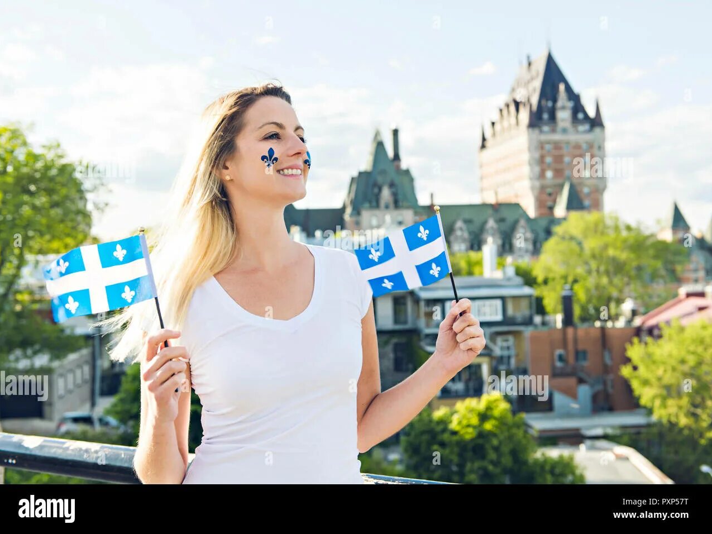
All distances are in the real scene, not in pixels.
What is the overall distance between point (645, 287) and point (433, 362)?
156ft

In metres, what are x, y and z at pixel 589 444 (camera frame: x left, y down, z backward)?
(-8.69, 6.61, -29.87)

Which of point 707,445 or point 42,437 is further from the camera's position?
point 707,445

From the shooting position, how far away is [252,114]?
2.13 meters

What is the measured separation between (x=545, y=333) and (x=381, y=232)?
8.18 m

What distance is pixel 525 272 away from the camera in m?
50.5

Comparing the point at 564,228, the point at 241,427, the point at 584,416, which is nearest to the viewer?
the point at 241,427

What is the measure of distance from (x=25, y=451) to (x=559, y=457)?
22706 mm

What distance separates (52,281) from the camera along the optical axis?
2.51 metres

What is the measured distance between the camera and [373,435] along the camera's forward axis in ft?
7.20

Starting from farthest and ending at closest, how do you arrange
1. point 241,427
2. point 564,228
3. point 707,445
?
point 564,228
point 707,445
point 241,427

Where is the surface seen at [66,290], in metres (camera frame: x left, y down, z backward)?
(0.90, 0.07, -2.50)

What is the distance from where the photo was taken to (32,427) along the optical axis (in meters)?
27.2

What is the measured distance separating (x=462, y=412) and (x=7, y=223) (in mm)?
14572

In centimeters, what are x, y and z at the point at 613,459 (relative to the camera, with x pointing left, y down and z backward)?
(-870, 649, -2712)

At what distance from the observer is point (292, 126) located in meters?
2.17

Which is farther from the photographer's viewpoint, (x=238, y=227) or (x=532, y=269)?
(x=532, y=269)

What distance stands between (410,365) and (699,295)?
16335mm

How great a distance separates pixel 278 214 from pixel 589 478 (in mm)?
24892

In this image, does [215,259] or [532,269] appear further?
[532,269]

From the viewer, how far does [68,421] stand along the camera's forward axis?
1129 inches

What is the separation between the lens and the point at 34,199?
23.8 meters

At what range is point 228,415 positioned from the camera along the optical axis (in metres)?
1.91
